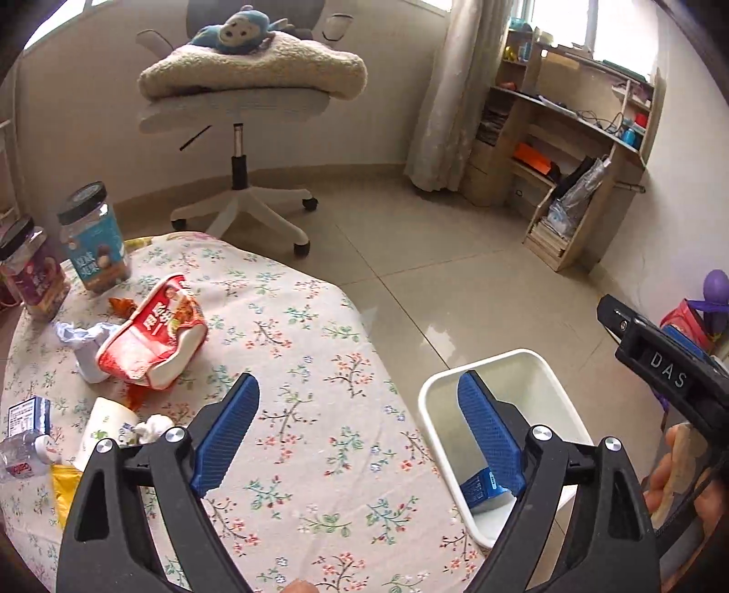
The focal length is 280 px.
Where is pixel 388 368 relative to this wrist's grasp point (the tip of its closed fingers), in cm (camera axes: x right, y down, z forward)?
(6.9, 11.7, 49.9)

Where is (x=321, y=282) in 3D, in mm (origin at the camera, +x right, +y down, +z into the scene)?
(-56, -29, 416)

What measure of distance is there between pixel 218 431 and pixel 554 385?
1.368ft

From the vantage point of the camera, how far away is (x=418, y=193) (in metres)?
1.39

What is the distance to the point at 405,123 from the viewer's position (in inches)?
50.76

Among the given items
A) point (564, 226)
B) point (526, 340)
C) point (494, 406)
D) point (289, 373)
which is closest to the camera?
point (494, 406)

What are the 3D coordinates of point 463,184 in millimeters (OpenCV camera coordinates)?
(603, -682, 1445)

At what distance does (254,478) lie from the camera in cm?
20.5

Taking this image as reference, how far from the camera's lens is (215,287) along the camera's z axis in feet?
1.17

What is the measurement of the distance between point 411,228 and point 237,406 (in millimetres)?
1101

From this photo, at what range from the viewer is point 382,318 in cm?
73.7

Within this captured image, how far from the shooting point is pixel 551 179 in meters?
1.13

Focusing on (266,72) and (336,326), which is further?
(266,72)

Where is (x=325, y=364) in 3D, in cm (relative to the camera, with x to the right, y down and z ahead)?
(-3.6, 6.9, 30.7)

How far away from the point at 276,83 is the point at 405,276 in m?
0.66

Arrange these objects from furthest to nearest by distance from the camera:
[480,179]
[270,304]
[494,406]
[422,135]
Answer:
[480,179], [422,135], [270,304], [494,406]

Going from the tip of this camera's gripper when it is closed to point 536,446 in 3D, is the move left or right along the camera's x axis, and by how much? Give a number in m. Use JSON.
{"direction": "right", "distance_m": 0.050}

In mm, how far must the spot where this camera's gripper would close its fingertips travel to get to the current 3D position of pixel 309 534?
175

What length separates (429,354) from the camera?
675mm

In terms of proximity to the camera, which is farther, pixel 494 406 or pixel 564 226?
pixel 564 226

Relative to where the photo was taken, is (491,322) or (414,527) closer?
(414,527)

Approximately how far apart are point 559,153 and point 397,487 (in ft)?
5.63

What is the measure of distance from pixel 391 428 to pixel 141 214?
1.34 m

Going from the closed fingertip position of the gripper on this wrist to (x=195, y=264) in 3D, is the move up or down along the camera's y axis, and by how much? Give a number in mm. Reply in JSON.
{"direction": "up", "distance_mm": 95}

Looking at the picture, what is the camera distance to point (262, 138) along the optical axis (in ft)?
3.47

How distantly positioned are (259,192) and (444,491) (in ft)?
3.13

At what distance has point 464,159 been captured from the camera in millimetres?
1281
